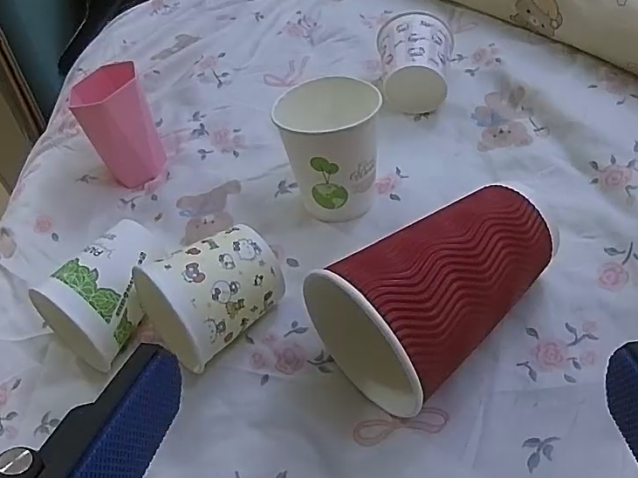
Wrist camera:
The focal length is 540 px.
Q1. Which side of the cartoon-print cup located at x=210, y=294, left or right in the camera view, faces away from the small printed cup located at x=415, y=58?
[1] left [2] right
A1. [1]

Q2. To slide the green-leaf cup located at x=92, y=294 toward the centre of the photo, which side of it should I push, right or left?
[1] left [2] right
A2. [1]

Q3. With x growing to the right, is centre_x minus the red ribbed cup located at x=428, y=290's x greater than zero?
[1] yes [2] no
A3. [2]

Q4. If a waterline drawn on the image rose steadily from its bottom edge, which of the small printed cup located at x=415, y=58 or the green sprout would it reach last?
[1] the small printed cup [2] the green sprout
A4. [1]

Q5. To have a horizontal scan of the image reach the red ribbed cup located at x=428, y=290 only after the pink faceted cup located at x=120, y=124, should it begin at the right or left edge?
[1] left [2] right
A5. [1]

Q6. If the cartoon-print cup located at x=210, y=294 is struck on the side facing toward the green sprout, which way does it get knocked from the camera's view, left or right?
[1] right [2] left
A6. [2]

